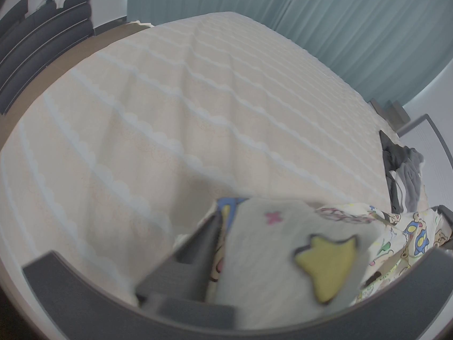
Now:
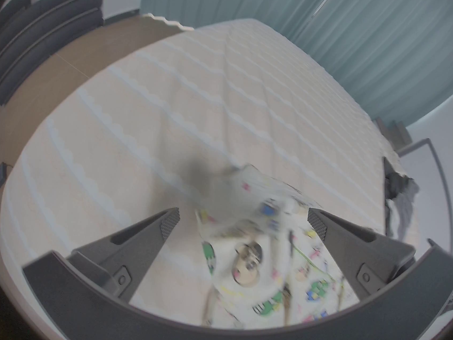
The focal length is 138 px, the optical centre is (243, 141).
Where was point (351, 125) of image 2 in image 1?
[336, 97]
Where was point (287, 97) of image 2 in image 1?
[255, 64]
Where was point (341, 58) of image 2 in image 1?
[325, 41]
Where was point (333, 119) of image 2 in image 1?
[312, 88]
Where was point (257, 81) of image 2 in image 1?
[223, 52]
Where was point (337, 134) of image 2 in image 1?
[317, 99]
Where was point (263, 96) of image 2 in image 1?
[227, 61]
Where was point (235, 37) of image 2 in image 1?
[208, 24]
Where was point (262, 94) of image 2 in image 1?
[226, 60]
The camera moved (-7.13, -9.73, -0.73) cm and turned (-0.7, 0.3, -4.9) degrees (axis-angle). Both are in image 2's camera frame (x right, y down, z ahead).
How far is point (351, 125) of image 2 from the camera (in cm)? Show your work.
Match in image 1: (336, 97)
Lens distortion: too large to triangulate
Estimated depth ≈ 54.1 cm
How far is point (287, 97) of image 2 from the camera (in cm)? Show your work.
Match in image 1: (255, 64)
Lens distortion: too large to triangulate
Estimated depth ≈ 36.5 cm
